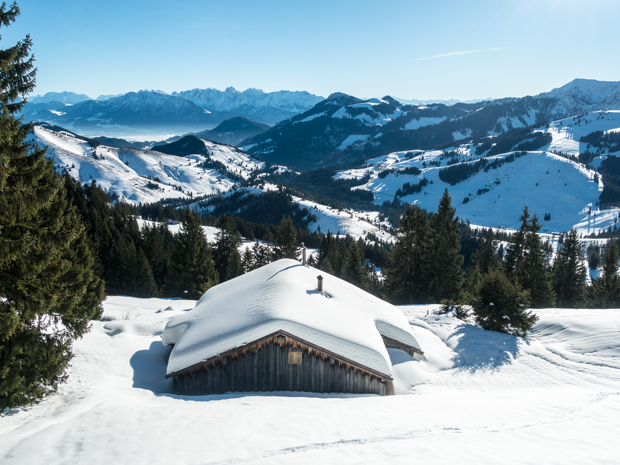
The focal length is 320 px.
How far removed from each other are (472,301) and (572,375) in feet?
25.5

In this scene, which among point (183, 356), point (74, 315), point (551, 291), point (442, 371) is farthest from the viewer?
point (551, 291)

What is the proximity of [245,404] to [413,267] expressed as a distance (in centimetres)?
2940

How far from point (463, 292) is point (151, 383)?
26.0m

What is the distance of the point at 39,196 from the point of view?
29.4ft

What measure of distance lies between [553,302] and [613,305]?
494 inches

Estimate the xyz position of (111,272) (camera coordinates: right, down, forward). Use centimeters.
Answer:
(-2987, 606, 4942)

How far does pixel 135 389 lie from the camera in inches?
510

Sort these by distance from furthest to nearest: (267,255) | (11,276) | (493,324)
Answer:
(267,255) > (493,324) > (11,276)

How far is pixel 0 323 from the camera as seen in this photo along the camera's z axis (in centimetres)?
845

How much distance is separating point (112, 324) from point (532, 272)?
38.1 m

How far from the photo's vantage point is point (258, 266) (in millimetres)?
51619

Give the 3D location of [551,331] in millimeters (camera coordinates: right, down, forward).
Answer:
(16555, 6782, 21251)

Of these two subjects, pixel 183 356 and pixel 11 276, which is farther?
pixel 183 356

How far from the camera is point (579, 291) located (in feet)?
131

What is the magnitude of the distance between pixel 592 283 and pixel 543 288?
17.9 meters

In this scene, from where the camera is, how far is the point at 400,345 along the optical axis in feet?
55.7

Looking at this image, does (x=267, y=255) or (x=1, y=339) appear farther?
(x=267, y=255)

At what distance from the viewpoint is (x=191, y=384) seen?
13584 mm

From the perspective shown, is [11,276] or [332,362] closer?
[11,276]

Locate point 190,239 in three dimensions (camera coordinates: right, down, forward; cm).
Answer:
(-1480, 88, 4042)

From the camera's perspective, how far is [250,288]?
18342 millimetres

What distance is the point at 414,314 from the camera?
26.1 metres
